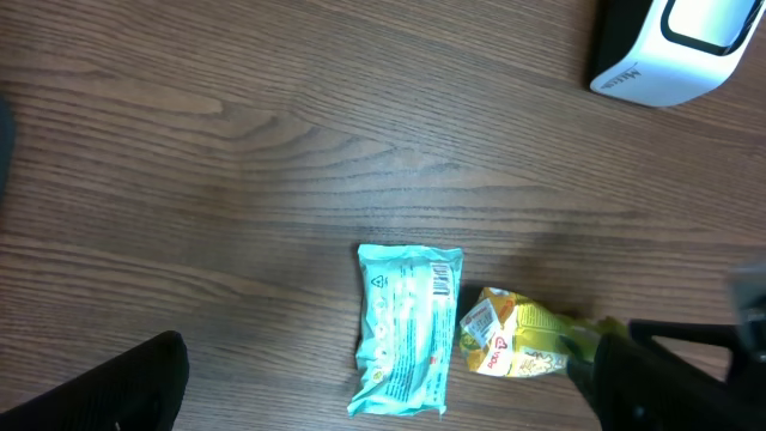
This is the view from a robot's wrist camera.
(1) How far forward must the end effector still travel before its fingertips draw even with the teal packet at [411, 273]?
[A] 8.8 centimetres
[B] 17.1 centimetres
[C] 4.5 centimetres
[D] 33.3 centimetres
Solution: B
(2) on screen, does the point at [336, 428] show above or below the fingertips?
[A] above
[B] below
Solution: B
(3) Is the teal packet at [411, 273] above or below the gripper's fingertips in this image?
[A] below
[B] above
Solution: B
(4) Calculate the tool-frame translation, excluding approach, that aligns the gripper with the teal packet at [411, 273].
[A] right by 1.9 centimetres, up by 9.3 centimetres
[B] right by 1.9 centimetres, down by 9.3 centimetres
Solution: B
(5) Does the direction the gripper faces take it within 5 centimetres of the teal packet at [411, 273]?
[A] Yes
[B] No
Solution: B
